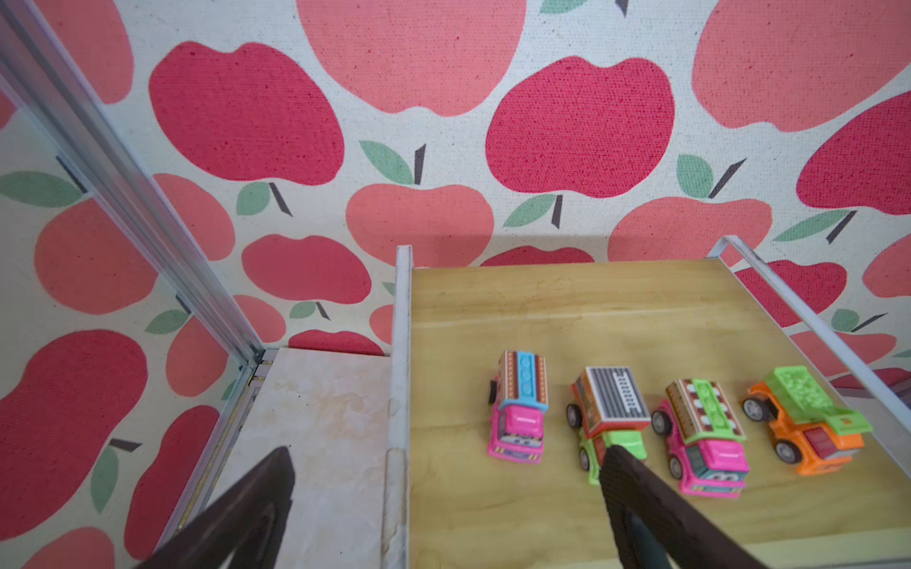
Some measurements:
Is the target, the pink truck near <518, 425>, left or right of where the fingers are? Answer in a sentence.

In the photo, the pink truck near <518, 425> is found to the right of the gripper.

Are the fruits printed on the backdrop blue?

No, they're red and pink.

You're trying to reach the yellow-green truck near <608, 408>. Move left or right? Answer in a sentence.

The lateral correction needed for the yellow-green truck near <608, 408> is to the right.

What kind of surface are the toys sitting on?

A light brown, wood-look board.

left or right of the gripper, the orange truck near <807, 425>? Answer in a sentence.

In this image, the orange truck near <807, 425> sits on the gripper's right.

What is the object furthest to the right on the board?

An orange and green toy truck.

